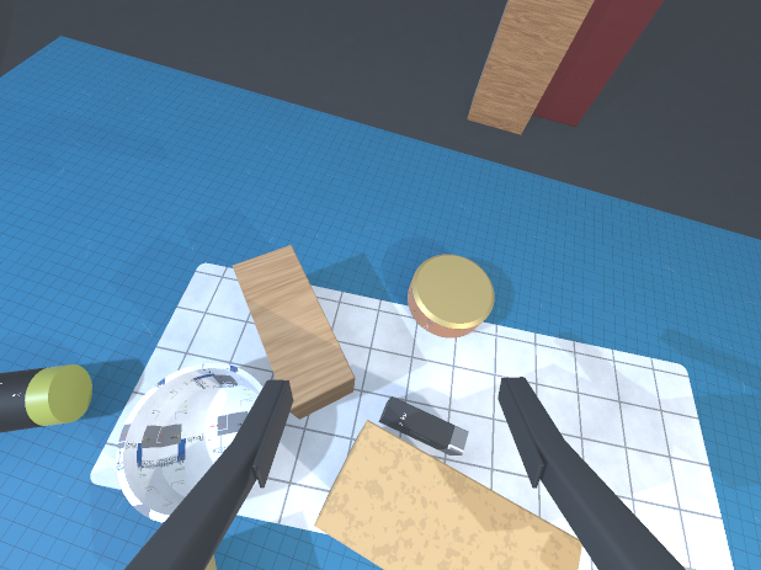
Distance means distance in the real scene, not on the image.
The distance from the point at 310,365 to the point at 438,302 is 0.138 metres.
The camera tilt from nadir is 28 degrees.
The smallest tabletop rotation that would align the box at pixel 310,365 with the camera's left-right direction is 62 degrees.
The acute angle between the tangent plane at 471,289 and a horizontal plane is 0 degrees.
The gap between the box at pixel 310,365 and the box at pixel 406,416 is 0.032 metres.
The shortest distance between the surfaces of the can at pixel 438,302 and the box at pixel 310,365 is 0.088 metres.
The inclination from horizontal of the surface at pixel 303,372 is 0 degrees.
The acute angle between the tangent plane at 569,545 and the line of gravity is 90 degrees.
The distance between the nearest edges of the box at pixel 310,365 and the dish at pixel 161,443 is 0.012 metres.
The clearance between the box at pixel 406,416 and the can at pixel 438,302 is 0.081 metres.
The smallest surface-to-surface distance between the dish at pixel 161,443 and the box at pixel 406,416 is 0.084 metres.
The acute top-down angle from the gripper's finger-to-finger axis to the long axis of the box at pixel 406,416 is 23 degrees.
